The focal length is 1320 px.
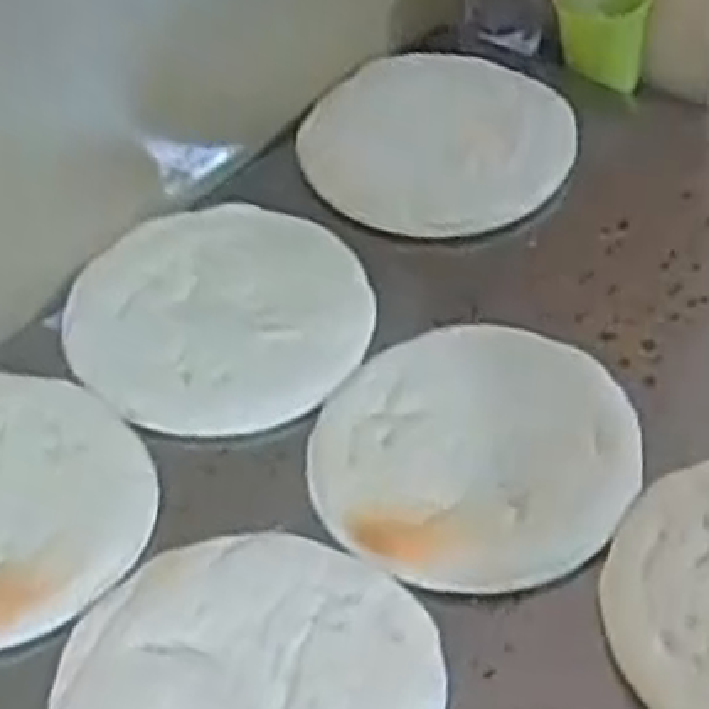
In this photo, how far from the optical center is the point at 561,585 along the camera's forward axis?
0.74 metres

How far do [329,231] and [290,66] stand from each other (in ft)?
0.67

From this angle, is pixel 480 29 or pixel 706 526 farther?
pixel 480 29

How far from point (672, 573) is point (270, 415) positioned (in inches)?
10.82

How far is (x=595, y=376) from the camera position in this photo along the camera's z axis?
84.6 centimetres

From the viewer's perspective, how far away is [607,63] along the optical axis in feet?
3.36

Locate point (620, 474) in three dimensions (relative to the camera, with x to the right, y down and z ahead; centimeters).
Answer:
(15.9, 7.1, 77.9)

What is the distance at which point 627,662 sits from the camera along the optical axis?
701 mm

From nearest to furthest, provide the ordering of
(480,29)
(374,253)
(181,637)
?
(181,637) → (374,253) → (480,29)

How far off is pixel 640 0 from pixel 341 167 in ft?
0.98

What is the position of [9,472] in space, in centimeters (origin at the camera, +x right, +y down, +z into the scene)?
(-20.2, 7.0, 79.6)

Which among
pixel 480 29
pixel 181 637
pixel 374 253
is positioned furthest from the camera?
pixel 480 29

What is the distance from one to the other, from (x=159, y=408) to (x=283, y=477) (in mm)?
93

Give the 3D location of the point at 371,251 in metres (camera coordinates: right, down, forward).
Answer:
(0.012, -0.071, 0.937)

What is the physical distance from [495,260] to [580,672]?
0.33 metres

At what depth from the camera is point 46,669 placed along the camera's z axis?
0.71 meters

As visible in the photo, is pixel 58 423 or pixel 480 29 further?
pixel 480 29

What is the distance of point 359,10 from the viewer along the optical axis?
1.06 metres

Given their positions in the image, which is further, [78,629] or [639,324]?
[639,324]

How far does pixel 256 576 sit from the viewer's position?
74.4 centimetres

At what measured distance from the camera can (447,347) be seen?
2.853 feet

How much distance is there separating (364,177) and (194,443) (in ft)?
0.82

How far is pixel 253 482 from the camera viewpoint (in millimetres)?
821
